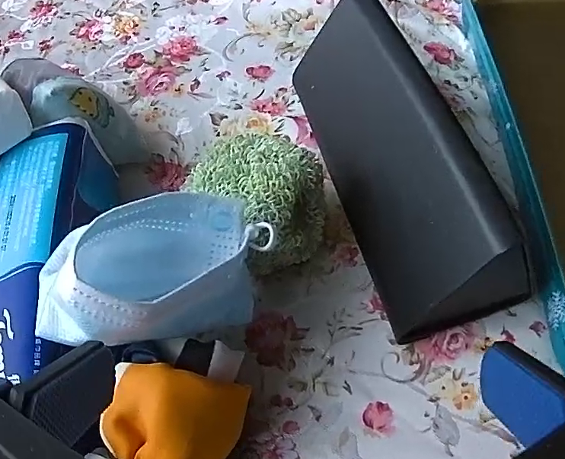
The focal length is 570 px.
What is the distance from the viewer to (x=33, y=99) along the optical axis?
0.25m

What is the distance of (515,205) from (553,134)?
66 mm

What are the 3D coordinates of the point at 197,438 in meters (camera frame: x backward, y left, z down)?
(-0.183, 0.029, 0.071)

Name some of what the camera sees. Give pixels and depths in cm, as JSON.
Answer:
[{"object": "light blue face mask", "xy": [151, 269], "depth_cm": 18.4}, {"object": "orange stuffed pouch", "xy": [170, 430], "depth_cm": 17.9}, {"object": "green knitted ball", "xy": [265, 197], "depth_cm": 21.7}, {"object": "black wedge-shaped case", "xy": [407, 168], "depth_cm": 21.9}, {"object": "small printed sock", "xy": [84, 110], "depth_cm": 25.7}]

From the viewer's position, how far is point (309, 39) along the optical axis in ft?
1.09

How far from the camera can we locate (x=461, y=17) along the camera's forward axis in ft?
1.10

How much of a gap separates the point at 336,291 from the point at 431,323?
0.151 feet

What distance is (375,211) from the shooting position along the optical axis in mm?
236

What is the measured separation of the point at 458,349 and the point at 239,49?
0.726 ft

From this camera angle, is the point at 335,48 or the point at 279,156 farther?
the point at 335,48

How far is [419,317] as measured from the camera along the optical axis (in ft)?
0.69

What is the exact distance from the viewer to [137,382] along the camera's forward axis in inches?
7.30

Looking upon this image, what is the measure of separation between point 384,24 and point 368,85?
3.0cm

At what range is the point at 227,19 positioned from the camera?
355 mm

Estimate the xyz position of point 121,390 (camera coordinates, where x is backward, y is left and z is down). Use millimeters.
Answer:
(-187, 56, 56)

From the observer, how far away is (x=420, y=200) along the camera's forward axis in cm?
21.2

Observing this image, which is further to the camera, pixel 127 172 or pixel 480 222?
pixel 127 172

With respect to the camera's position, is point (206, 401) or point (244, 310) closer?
point (206, 401)
